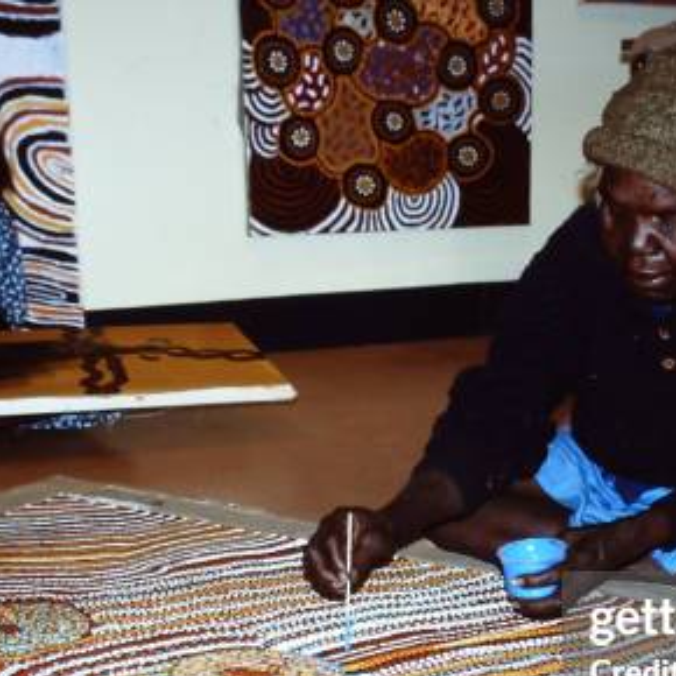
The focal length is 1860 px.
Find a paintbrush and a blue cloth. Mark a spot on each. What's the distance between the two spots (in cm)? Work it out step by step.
Paintbrush: at (348, 581), depth ≈ 215.7 cm
Blue cloth: at (632, 500), depth ≈ 241.2 cm
Difference across the image ≈ 36.8 cm
Depth difference = 241.2 − 215.7 = 25.5 cm
Straight-line distance = √(difference across the image² + depth difference²) = √(36.8² + 25.5²) = 44.8 cm
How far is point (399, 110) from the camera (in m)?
4.13
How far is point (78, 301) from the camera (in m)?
3.89
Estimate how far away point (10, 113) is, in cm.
371.9
